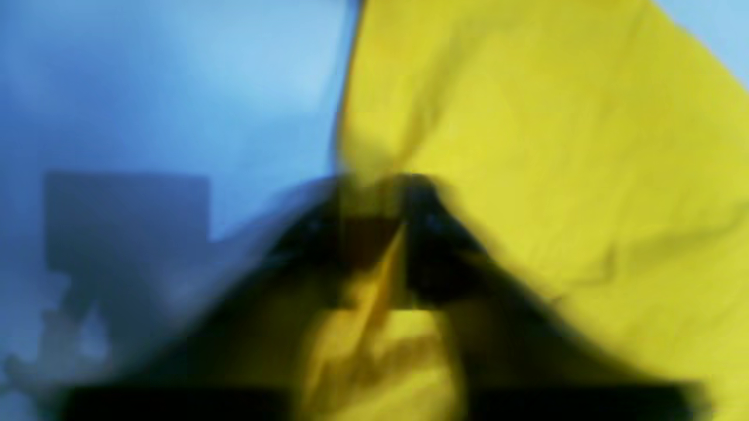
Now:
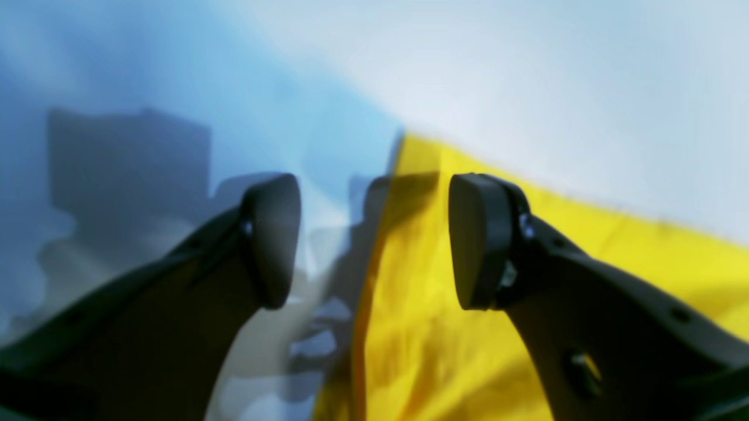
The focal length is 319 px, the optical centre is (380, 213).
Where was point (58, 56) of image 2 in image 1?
out of view
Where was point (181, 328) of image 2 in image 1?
on the gripper
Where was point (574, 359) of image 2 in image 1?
on the gripper
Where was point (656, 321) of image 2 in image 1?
on the gripper
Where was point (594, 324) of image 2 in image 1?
on the gripper
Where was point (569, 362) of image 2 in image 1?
on the gripper
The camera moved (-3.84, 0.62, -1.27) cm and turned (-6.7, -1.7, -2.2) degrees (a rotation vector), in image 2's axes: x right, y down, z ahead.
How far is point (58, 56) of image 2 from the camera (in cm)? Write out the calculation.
Same point in image 1: out of view, so can't triangulate
Depth: about 9.7 cm
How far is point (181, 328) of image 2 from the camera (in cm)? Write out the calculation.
Same point in image 1: it moves with the camera, so can't triangulate
Depth: about 6.4 cm
